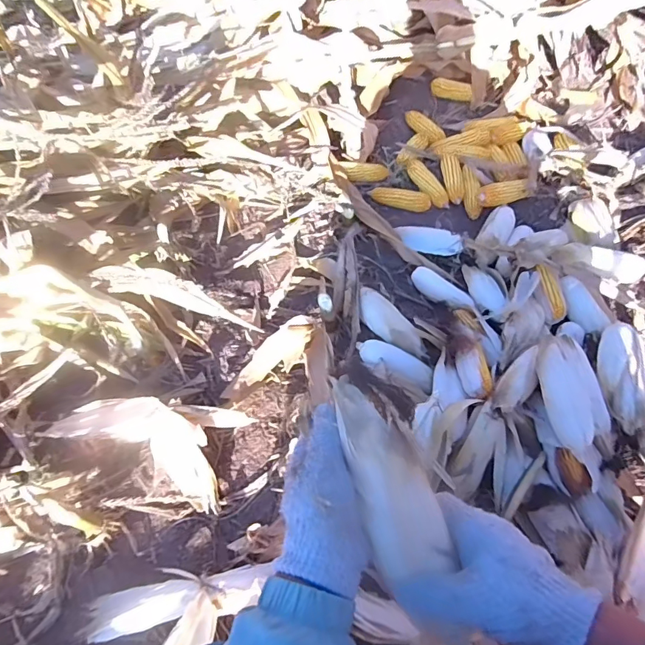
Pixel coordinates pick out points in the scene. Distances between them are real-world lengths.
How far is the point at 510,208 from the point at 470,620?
1.067 meters

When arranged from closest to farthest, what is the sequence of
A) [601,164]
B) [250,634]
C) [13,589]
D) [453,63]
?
[250,634] < [13,589] < [601,164] < [453,63]

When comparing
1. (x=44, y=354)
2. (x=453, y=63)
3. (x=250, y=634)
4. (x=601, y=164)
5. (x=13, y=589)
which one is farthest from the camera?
(x=453, y=63)

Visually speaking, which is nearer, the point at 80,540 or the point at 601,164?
the point at 80,540

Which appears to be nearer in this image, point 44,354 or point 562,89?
point 44,354

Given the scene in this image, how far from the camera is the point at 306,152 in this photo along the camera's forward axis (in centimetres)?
133.3

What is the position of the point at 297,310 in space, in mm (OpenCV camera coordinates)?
(-60, -28, 1123)

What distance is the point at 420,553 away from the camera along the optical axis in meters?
0.341

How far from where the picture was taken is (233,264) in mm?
1195

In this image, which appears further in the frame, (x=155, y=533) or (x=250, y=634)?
(x=155, y=533)

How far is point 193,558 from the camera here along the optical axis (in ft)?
2.728

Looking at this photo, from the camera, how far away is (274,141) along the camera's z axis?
1.271 meters

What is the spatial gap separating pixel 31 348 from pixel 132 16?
4.135 feet

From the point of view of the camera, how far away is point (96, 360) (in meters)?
1.021

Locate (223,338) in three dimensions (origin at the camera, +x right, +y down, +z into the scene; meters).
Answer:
(-0.237, 0.042, 1.092)

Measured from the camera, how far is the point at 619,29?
1390 millimetres

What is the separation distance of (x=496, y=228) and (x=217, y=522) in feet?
3.009

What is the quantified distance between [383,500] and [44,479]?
836mm

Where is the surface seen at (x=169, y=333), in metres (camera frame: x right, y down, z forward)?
(-0.353, 0.028, 1.062)

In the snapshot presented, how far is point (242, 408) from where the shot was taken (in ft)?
3.238

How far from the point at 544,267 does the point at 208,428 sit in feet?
2.698

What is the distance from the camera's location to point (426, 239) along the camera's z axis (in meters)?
1.161

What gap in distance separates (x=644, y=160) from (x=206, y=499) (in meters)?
1.329
